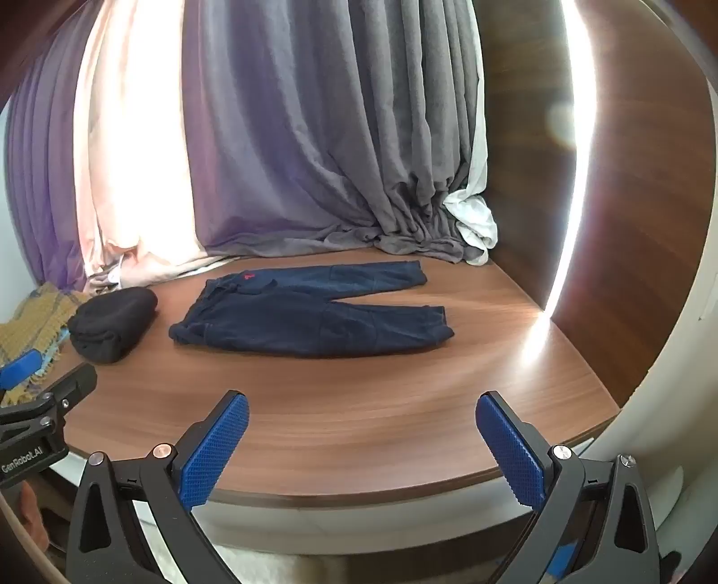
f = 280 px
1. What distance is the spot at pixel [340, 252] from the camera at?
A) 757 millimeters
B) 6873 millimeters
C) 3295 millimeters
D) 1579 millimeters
A
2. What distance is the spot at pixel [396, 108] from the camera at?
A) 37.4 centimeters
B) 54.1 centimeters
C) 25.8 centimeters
B
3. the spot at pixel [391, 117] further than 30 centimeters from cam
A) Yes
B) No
A
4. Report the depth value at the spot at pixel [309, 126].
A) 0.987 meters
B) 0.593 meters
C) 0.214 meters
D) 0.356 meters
B
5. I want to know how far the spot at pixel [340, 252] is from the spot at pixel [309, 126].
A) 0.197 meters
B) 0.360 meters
B
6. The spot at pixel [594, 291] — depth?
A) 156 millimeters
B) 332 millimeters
B
